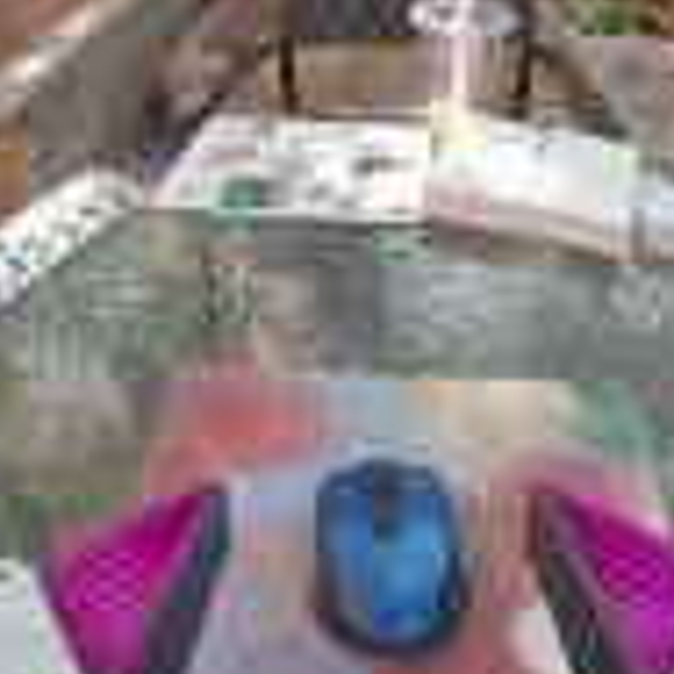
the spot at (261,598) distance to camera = 25.2 cm
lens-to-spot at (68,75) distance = 162.8 cm
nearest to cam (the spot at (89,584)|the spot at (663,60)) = the spot at (89,584)
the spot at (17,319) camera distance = 38.3 cm
